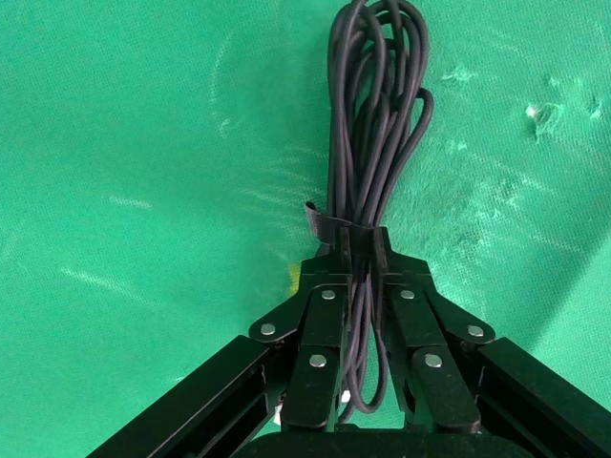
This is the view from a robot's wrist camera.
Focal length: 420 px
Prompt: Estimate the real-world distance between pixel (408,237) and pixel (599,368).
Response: Approx. 13.4 cm.

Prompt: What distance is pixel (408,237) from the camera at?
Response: Approx. 21.3 cm.

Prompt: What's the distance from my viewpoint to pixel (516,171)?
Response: Approx. 20.5 cm.

